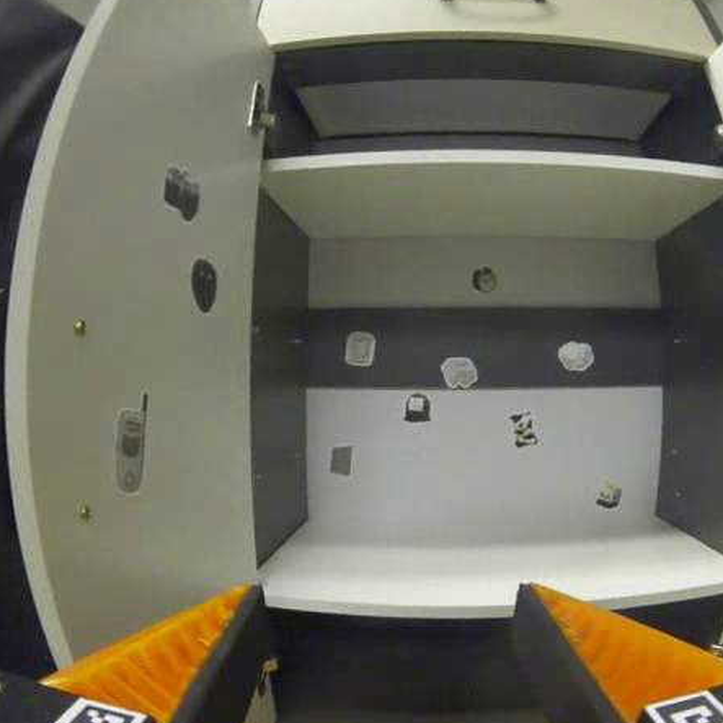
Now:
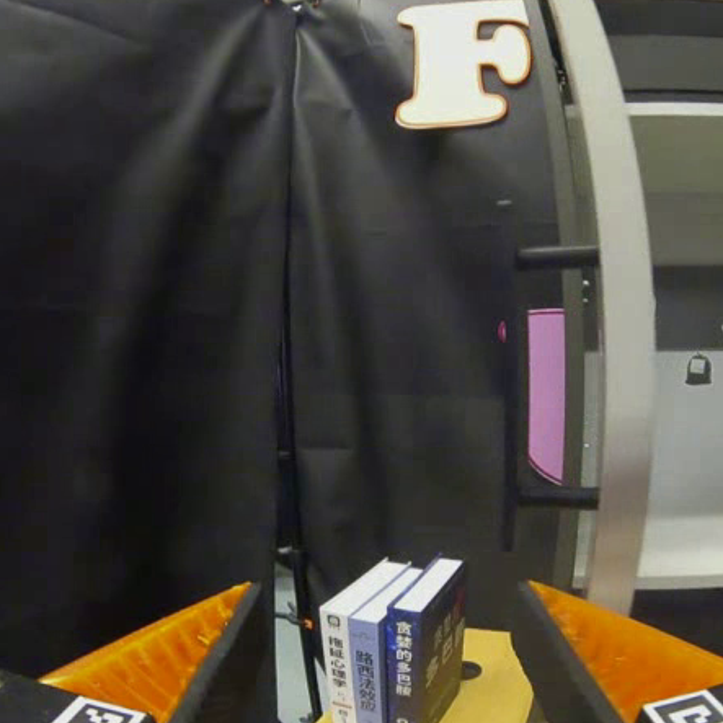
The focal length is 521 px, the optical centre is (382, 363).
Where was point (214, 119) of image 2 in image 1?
[3, 163]
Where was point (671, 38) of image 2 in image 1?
[401, 83]
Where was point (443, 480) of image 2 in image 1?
hidden
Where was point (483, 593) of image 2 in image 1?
hidden
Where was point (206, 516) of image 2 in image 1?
out of view
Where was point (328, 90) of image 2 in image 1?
hidden
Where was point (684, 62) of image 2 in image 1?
[424, 106]
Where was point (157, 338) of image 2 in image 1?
out of view
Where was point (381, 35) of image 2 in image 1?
hidden
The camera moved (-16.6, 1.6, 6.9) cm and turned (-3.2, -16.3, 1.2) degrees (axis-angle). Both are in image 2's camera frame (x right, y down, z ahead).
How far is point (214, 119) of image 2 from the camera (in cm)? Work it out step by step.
Same point in image 1: (3, 163)
Lens distortion: too large to triangulate
Depth ≈ 63.0 cm
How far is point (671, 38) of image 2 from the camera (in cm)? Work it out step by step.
Same point in image 1: (401, 83)
Lens distortion: too large to triangulate
Depth ≈ 40.7 cm
